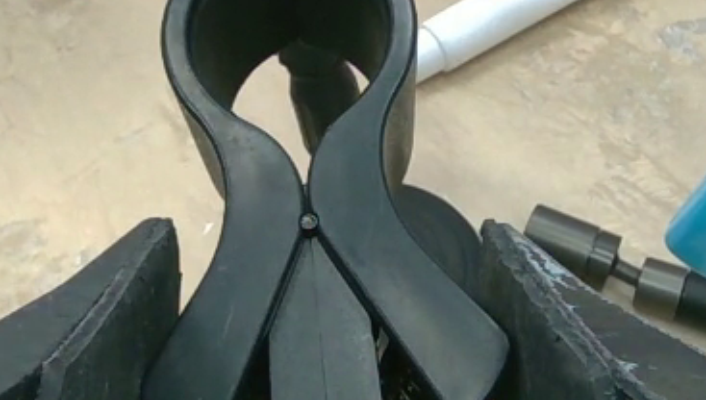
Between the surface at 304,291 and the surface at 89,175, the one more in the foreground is the surface at 304,291.
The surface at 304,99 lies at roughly 298 mm from the camera.
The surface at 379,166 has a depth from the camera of 125 mm.
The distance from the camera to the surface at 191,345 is 113 mm.
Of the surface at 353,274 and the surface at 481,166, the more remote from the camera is the surface at 481,166.
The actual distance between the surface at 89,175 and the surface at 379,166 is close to 379 mm.
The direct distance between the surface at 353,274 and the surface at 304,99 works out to 188 mm.
